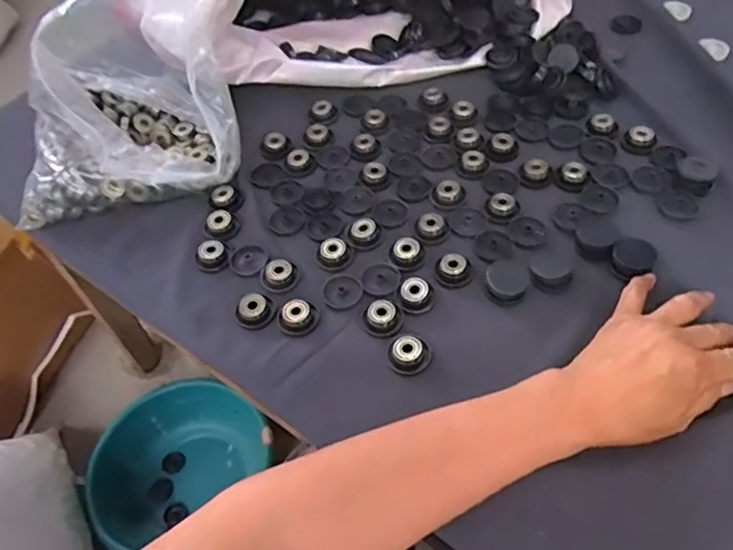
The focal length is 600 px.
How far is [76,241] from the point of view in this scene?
22.90 inches

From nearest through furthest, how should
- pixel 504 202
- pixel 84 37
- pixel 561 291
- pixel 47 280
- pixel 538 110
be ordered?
pixel 561 291 < pixel 504 202 < pixel 538 110 < pixel 84 37 < pixel 47 280

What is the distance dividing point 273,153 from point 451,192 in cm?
19.2

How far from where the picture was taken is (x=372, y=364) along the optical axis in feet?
1.541

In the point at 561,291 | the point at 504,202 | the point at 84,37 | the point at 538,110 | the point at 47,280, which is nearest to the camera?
the point at 561,291

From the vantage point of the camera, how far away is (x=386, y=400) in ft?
1.502

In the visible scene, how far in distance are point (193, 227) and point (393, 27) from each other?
1.184 ft

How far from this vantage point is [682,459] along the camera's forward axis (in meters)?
0.395

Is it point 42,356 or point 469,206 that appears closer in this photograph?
point 469,206

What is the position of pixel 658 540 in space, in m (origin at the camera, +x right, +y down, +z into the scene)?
(0.186, 0.169, 0.384)

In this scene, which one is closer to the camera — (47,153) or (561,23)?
(47,153)

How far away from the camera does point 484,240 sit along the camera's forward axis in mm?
526

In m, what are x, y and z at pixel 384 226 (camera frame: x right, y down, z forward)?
(0.016, -0.044, 0.546)

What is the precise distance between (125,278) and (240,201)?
0.419 ft

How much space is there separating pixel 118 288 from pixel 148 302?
38mm

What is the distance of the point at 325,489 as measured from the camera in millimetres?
322

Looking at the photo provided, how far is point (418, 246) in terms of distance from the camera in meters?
0.521

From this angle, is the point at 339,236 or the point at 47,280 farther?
the point at 47,280

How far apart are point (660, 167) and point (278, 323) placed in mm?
381

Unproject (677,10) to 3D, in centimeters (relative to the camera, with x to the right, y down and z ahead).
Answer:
(36.8, -31.3, 71.3)

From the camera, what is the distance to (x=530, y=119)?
62.4 cm

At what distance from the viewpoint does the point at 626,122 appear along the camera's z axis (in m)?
0.604

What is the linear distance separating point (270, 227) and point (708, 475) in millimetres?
393
